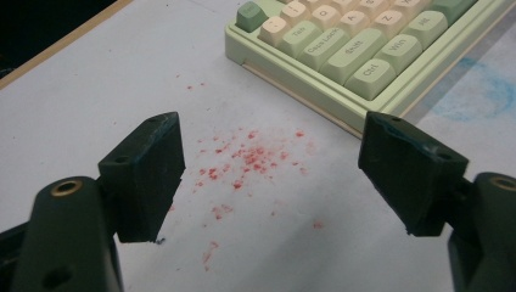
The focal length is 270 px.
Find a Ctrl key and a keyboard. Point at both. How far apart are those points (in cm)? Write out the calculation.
Ctrl key: at (371, 78), depth ≈ 13.9 cm
Keyboard: at (355, 55), depth ≈ 14.9 cm
Difference across the image ≈ 1.6 cm
Depth difference = 14.9 − 13.9 = 1.0 cm
Distance = √(difference across the image² + depth difference²) = √(1.6² + 1.0²) = 1.9 cm
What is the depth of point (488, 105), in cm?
14.3
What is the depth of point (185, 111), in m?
0.21
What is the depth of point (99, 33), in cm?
33.7
